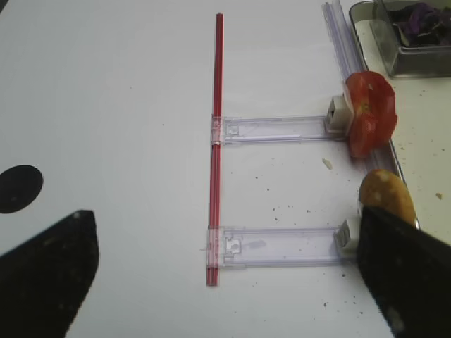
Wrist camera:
> Determine whether the red strip is within 100 mm of the end-effector fingertips. (Y/N)
N.
